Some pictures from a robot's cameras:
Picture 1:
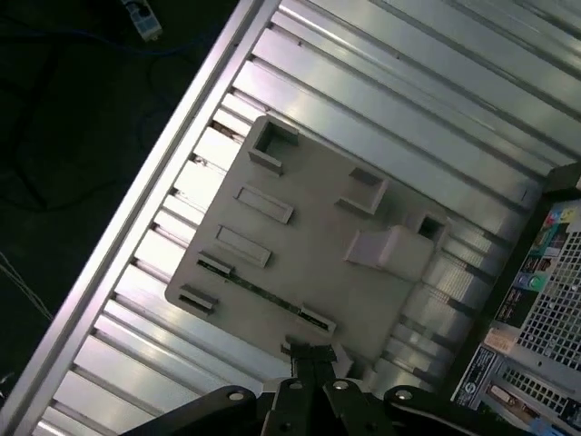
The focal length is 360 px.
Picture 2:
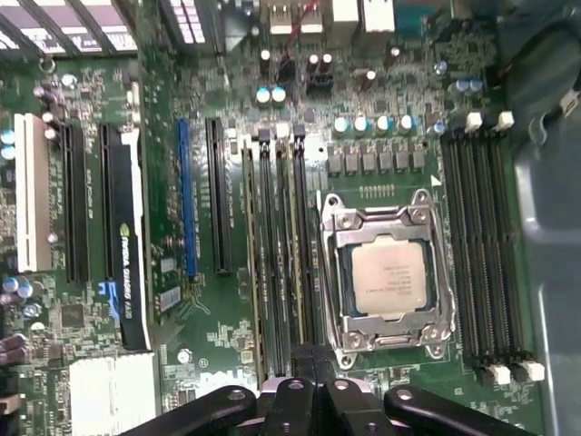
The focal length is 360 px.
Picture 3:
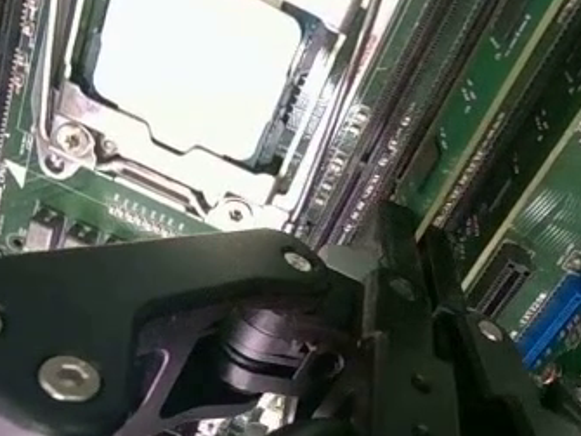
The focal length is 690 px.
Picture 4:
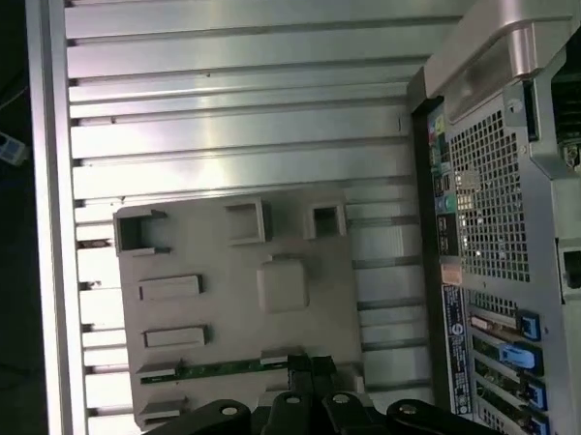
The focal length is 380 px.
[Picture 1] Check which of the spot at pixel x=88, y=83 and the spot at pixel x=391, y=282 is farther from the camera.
spot at pixel x=88, y=83

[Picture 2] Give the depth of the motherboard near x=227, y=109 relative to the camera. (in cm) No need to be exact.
22

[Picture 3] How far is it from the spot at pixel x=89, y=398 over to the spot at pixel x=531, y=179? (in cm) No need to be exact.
11

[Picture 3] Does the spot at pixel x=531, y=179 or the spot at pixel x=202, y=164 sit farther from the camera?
spot at pixel x=202, y=164

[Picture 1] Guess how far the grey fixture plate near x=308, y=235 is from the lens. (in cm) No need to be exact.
35

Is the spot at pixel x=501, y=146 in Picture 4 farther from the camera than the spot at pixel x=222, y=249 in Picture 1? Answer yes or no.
no

